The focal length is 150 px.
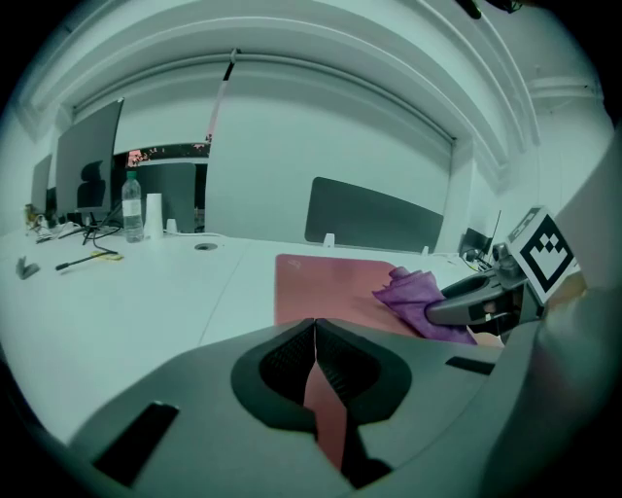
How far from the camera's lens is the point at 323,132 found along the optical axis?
0.656 metres

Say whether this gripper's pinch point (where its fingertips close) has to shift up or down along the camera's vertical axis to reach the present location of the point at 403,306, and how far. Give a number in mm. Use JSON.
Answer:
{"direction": "down", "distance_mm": 28}

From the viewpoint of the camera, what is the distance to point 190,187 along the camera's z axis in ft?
1.245

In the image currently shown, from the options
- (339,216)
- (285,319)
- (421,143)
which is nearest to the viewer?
(285,319)

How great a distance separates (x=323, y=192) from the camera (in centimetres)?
49.1

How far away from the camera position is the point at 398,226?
2.030 ft

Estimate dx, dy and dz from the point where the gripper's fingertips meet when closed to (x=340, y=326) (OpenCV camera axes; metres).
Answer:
(0.012, 0.001, -0.016)

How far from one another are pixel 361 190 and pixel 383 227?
7.68 inches

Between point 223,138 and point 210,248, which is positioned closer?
point 210,248

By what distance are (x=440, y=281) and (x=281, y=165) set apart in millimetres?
835

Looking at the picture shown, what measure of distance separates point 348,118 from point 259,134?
0.492 metres

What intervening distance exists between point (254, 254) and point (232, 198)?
1.495ft

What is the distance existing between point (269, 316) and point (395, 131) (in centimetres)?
116.1

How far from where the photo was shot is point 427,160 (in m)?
0.831

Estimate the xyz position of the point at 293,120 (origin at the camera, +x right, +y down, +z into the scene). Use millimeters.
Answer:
(-99, -653, 605)

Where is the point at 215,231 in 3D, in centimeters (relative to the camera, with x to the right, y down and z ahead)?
(-51.5, -9.1, 69.3)

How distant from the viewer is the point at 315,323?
0.101m

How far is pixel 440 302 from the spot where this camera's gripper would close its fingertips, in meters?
0.157

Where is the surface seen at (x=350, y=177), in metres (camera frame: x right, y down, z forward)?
(0.212, -0.397, 0.764)

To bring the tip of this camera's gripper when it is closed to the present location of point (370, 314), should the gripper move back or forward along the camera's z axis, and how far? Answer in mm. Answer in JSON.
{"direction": "forward", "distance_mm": 110}

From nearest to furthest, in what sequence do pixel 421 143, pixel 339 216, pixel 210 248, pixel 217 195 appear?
pixel 210 248
pixel 339 216
pixel 217 195
pixel 421 143

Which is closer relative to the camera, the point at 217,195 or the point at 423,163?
the point at 217,195

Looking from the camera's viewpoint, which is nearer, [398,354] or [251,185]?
[398,354]

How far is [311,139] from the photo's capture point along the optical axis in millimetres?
658

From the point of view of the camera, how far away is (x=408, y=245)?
2.214 feet

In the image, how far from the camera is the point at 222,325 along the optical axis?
0.504ft

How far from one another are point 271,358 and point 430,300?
0.194 metres
